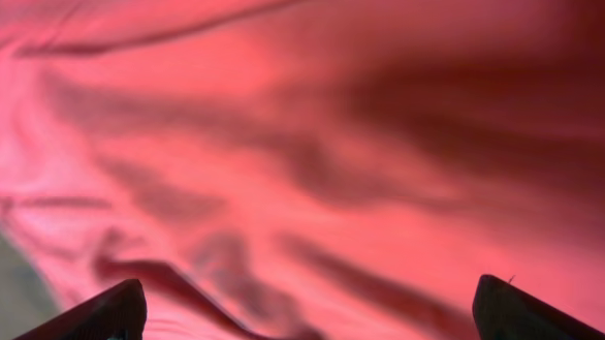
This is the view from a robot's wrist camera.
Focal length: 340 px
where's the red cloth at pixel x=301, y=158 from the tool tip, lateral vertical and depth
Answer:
Left by 0.3 centimeters, up by 1.3 centimeters, forward by 8.4 centimeters.
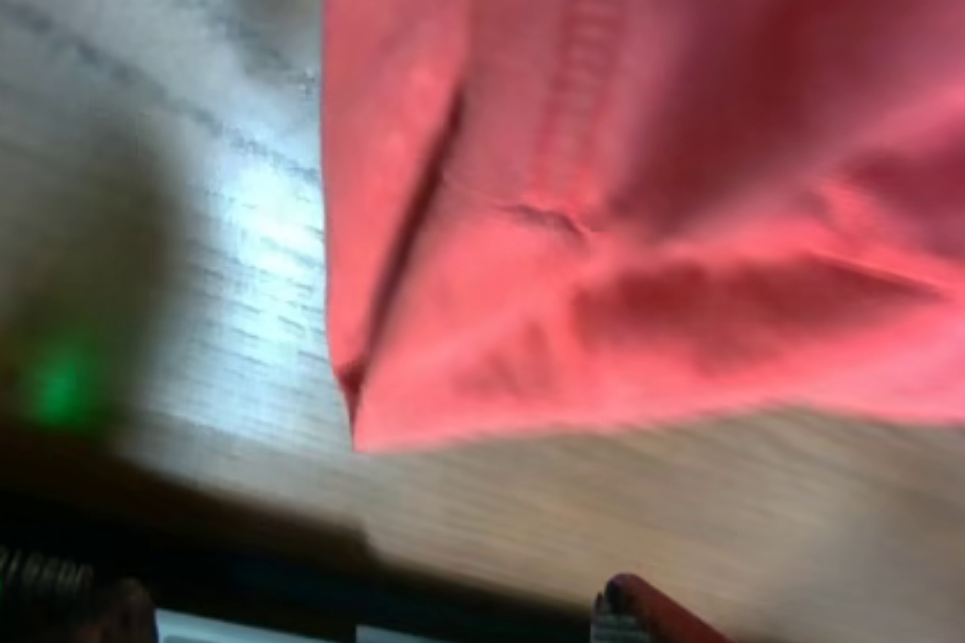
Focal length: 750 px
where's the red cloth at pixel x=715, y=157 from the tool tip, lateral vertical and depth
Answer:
Right by 6.3 centimeters, up by 4.4 centimeters, forward by 6.8 centimeters.
